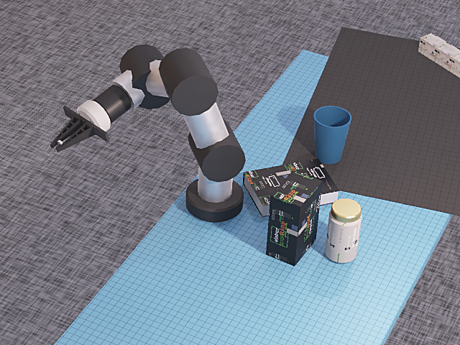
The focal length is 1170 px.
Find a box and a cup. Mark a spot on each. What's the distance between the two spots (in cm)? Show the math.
Box: pixel (293, 218), depth ≈ 221.9 cm
Cup: pixel (330, 133), depth ≈ 249.1 cm
Gap in the image plane ≈ 19.5 cm
Depth gap = 249.1 − 221.9 = 27.2 cm
Distance = √(gap in the image plane² + depth gap²) = √(19.5² + 27.2²) = 33.5 cm
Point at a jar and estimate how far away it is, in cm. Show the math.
Position in the image: (343, 231)
Edges: (339, 262), (347, 199)
Span in pixels = √((347 − 339)² + (262 − 199)²) = 64 px
Actual span ≈ 12.9 cm
Depth = focal length × actual span ÷ span in pixels = 1170 × 12.9 ÷ 64 = 235.8 cm
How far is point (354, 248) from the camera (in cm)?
228.3
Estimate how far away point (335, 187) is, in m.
2.440
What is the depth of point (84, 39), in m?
4.078
